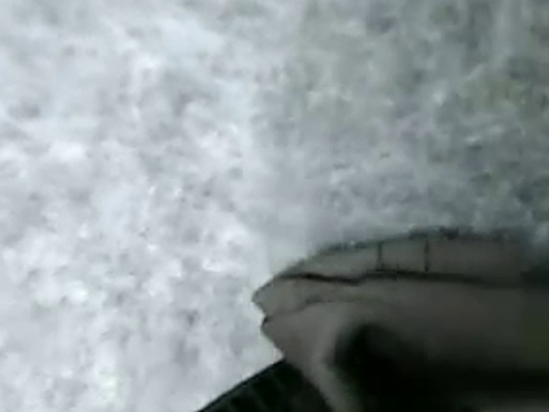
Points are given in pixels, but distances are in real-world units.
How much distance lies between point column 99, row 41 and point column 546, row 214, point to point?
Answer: 6.3 cm
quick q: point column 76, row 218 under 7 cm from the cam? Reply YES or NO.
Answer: NO
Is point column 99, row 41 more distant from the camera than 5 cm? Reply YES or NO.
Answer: YES
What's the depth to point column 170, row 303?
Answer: 13.1 cm
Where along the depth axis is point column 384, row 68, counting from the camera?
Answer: 10.6 cm
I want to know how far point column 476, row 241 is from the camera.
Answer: 12.0 cm
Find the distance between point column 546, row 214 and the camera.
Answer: 12.0 cm
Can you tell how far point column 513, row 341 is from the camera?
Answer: 12.3 cm
